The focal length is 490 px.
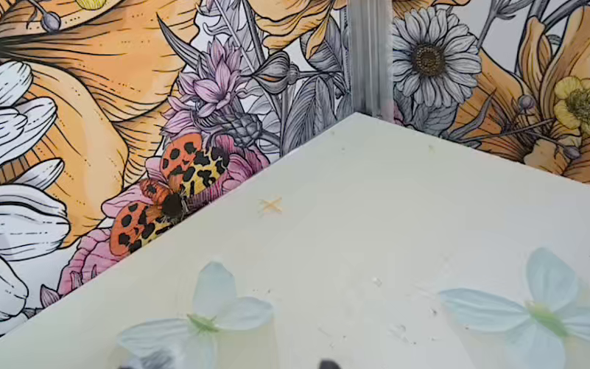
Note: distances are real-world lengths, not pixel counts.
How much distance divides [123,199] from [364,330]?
24.2 centimetres

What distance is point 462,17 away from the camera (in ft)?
1.87

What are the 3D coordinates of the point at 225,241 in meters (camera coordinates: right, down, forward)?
(-0.069, 0.048, 0.473)

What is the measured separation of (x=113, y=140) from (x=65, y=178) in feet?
0.17

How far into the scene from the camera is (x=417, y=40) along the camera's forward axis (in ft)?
2.04

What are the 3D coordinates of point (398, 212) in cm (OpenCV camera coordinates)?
(9.3, 2.1, 49.0)

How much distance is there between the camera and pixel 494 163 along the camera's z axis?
0.54m

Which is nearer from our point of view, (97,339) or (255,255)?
(97,339)

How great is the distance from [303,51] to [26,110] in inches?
12.93

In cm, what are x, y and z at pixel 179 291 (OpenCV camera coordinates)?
(-10.1, 8.3, 42.6)

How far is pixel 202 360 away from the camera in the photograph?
0.37 metres

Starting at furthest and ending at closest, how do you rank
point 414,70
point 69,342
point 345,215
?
point 414,70
point 345,215
point 69,342

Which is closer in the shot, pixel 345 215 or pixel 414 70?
pixel 345 215

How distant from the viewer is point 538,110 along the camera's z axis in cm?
56.7

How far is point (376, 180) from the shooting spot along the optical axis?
53.4 cm

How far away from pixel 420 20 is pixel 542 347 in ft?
1.23

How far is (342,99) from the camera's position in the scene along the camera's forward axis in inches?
26.67

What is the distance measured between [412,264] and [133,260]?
246mm

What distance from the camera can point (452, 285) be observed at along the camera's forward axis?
412 millimetres

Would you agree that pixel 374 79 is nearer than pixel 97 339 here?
No

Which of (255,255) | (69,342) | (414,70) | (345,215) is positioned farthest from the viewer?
(414,70)

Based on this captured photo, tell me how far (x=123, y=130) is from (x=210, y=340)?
18.7 centimetres

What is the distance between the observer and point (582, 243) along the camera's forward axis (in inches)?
17.32
